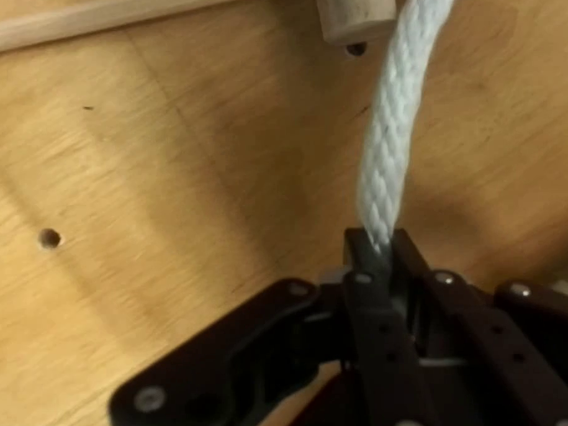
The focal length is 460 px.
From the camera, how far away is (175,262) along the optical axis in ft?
0.69

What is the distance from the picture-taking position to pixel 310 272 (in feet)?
0.69

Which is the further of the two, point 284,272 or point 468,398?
point 284,272

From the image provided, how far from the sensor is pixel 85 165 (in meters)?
0.20

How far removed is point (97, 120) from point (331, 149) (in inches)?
4.05

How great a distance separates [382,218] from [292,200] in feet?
0.20

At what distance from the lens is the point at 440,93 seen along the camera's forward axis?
0.20 meters

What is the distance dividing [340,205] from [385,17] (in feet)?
0.26

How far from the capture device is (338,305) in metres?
0.12

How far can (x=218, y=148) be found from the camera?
0.661ft

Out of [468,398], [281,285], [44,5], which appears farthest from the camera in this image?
[44,5]

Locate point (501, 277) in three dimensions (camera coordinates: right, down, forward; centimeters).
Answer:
(10.2, 3.0, 20.9)

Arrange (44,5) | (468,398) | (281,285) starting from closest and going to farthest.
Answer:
1. (468,398)
2. (281,285)
3. (44,5)

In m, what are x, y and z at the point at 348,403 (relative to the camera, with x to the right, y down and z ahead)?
(0.012, 0.036, 0.086)

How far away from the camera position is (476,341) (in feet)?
0.30

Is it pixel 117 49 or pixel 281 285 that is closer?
pixel 281 285

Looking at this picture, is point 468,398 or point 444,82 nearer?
point 468,398

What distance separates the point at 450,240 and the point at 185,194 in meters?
0.12

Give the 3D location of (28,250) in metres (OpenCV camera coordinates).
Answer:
(-0.115, 0.017, 0.208)

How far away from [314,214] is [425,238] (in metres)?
0.05

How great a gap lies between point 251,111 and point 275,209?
45 mm

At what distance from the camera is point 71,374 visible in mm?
216

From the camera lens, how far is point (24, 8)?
194mm
